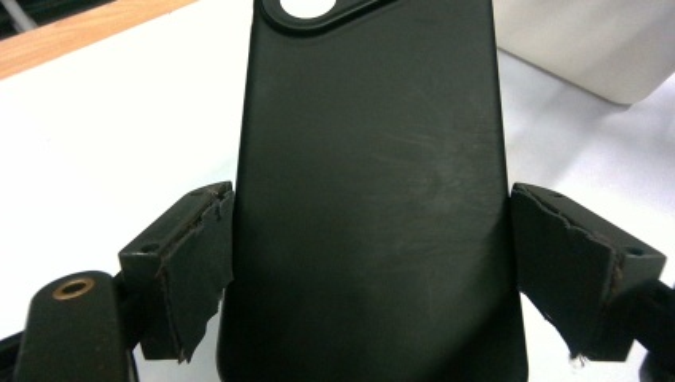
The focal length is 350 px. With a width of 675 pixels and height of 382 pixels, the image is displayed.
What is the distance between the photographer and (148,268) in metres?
0.063

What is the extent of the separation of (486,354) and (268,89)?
0.095 metres

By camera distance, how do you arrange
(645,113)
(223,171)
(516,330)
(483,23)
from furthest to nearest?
(645,113) → (223,171) → (483,23) → (516,330)

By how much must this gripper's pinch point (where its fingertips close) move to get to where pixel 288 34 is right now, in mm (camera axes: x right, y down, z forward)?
(-26, -59, 2)

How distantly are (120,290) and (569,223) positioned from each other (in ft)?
0.296

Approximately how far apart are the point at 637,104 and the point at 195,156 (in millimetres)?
358

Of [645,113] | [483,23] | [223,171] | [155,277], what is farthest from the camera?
[645,113]

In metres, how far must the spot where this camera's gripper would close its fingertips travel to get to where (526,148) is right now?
0.194

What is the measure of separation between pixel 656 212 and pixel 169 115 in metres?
0.343

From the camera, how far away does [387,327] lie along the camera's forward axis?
0.086 metres

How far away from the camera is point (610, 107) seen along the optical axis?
285mm

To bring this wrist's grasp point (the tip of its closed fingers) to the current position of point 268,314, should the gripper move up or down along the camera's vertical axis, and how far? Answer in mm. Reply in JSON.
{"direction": "down", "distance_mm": 26}

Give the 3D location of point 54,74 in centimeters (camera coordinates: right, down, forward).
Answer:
(-22.3, -9.2, 27.0)

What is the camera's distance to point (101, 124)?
0.243 metres

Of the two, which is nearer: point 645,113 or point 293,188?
point 293,188

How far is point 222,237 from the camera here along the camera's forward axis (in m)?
0.088

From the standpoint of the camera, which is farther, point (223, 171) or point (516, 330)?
point (223, 171)

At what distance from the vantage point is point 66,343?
1.87 inches

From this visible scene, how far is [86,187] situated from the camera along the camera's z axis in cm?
21.4

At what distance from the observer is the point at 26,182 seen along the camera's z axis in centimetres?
21.3

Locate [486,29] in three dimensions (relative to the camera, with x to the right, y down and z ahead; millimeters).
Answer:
(47, -51, 108)

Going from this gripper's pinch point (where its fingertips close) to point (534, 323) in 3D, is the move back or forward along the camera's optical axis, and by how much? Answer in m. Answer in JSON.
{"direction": "forward", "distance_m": 0.068}

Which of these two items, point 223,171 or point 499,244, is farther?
point 223,171

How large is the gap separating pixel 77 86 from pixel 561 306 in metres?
0.331

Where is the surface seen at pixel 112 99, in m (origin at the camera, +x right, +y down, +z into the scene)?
(-0.169, -0.069, 0.258)

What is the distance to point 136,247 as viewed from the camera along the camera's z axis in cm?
6.5

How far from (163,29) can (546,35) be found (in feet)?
1.095
